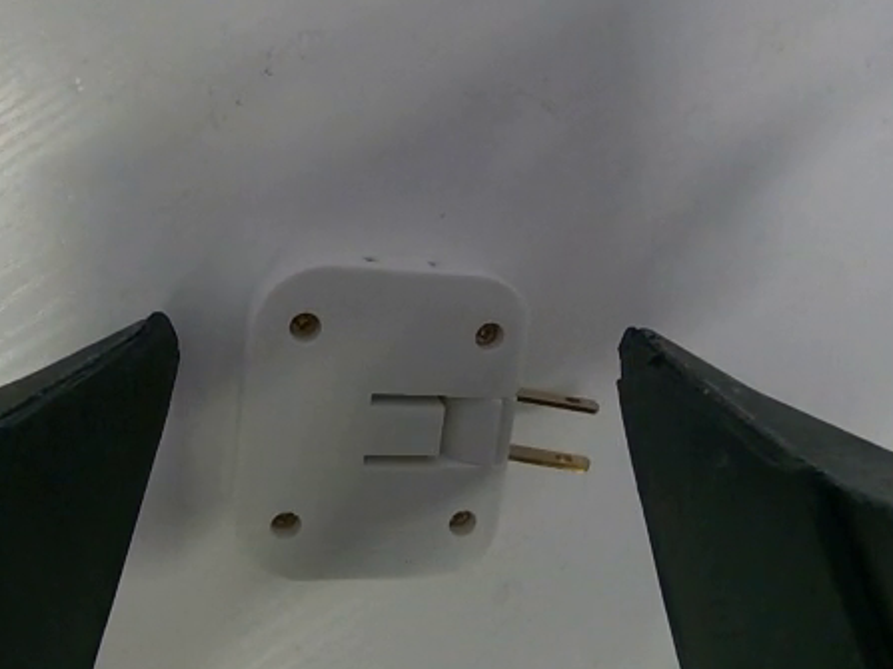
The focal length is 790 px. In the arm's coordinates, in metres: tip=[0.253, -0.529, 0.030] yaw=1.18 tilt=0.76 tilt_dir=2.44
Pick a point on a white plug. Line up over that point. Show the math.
White plug: pixel (380, 392)
Going straight down, the gripper lands at: (393, 341)
Gap right in the image ≈ -0.003 m
Gap up in the image ≈ -0.009 m
Image right, in the arm's axes = (cos(yaw), sin(yaw)) = (cos(1.18), sin(1.18)) = (0.381, 0.925)
Image up, in the arm's axes = (-sin(yaw), cos(yaw)) = (-0.925, 0.381)
Move = gap right × image right + gap up × image up = -0.003 × (0.381, 0.925) + (-0.009) × (-0.925, 0.381) = (0.007, -0.006) m
New position = tip + move = (0.253, -0.529) + (0.007, -0.006) = (0.260, -0.535) m
Distance to move = √(0.007² + (-0.006)²) = 0.009 m
Lined up already (within 0.02 m)? 0.009 < 0.02, so yes
